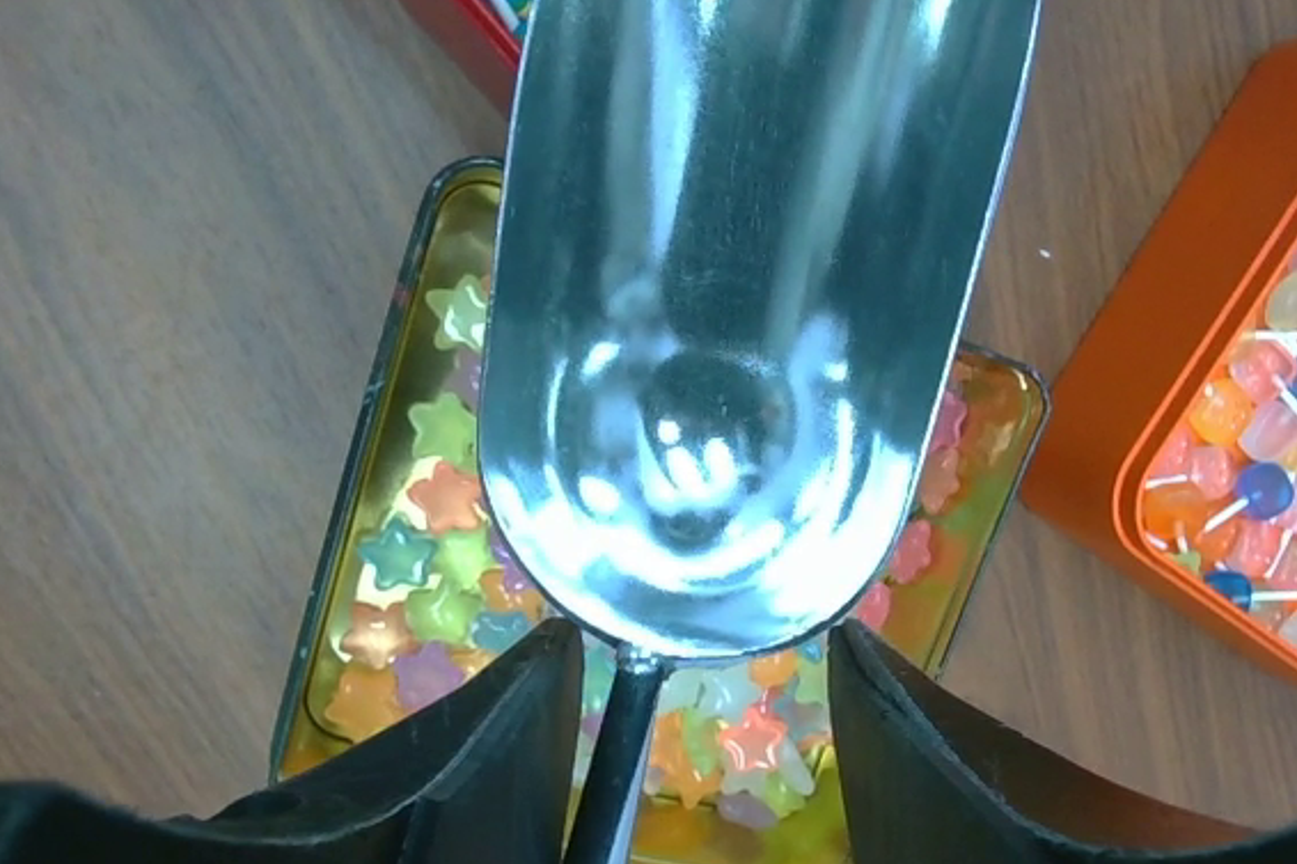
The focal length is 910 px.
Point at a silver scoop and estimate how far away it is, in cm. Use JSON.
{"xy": [761, 145], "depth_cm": 10.2}
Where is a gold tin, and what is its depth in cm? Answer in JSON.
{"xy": [796, 855], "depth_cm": 28.7}
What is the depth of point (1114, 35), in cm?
28.3
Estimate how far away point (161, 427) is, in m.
0.244
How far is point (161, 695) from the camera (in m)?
0.261
